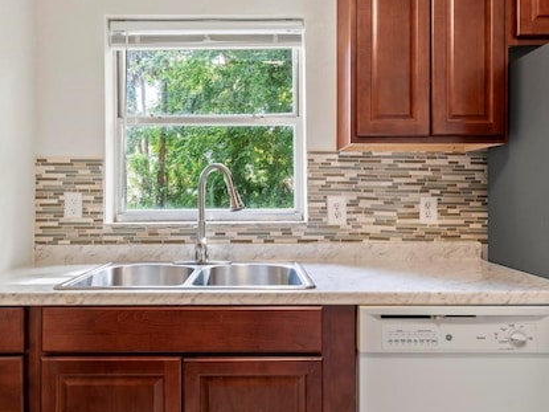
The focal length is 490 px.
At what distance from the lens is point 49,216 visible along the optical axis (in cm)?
205

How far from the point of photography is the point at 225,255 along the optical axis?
2077mm

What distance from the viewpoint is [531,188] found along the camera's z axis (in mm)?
1721

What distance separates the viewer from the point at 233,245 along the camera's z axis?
2.08 metres

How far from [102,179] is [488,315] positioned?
1557 mm

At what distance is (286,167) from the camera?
7.21 feet

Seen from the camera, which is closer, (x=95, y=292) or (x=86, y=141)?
(x=95, y=292)

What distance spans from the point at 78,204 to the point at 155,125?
481 millimetres

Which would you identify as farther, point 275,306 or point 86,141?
point 86,141

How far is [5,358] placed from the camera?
4.60 feet

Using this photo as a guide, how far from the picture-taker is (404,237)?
6.93 ft

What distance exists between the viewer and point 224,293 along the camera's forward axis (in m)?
1.42

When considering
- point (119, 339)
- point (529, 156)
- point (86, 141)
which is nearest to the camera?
point (119, 339)

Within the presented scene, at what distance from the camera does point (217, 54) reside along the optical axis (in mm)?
2160

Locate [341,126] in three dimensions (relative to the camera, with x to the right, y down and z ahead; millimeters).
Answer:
(268, -319, 1948)

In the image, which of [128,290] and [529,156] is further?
[529,156]

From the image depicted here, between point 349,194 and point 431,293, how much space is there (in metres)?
0.74

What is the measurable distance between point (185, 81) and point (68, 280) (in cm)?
102

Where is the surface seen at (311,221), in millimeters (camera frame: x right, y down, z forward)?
(157, 67, 2098)

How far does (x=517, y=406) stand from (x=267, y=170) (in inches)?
50.2

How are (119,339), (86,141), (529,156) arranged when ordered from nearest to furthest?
(119,339), (529,156), (86,141)

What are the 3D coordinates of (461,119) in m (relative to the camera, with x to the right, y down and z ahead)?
(0.67, -0.31, 1.76)

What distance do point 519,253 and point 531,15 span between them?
0.86 meters
